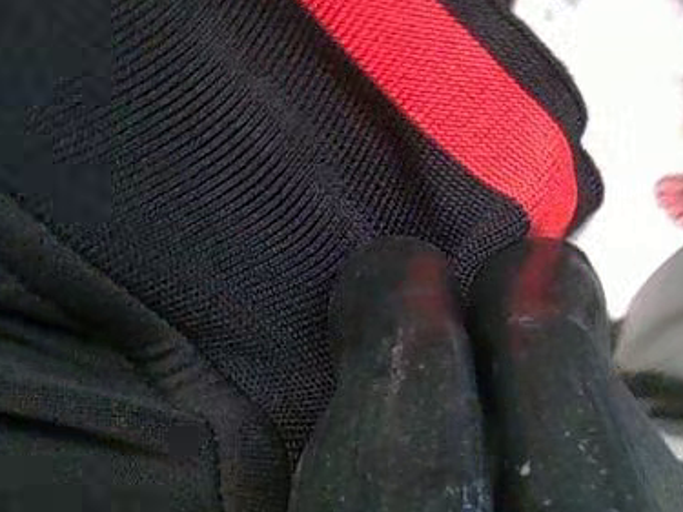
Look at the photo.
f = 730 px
Range to the point at (133, 465)?
Answer: ~3.8 inches
Along the viewing direction, how far away is the point at (470, 77)?
Answer: ~3.9 inches
At what distance from the camera does the point at (119, 188) appear?
Answer: ~3.7 inches
how far between the point at (481, 215) and the point at (133, 465)
Answer: ~2.3 inches
Estimate the distance between the camera and the point at (248, 106).
Answer: ~3.7 inches
